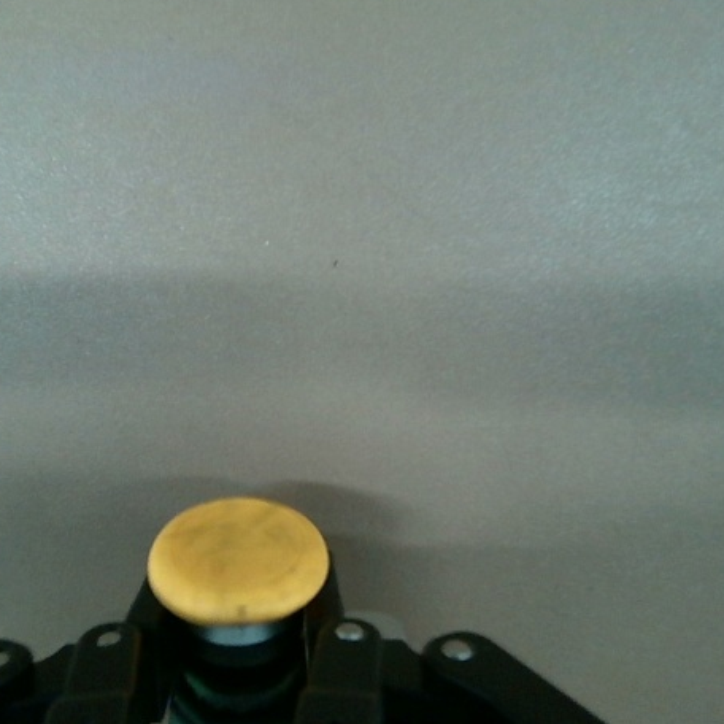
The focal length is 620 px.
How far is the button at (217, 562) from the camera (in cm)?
13.6
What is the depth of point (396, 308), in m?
0.158
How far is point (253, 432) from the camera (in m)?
0.168
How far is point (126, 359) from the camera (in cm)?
16.9
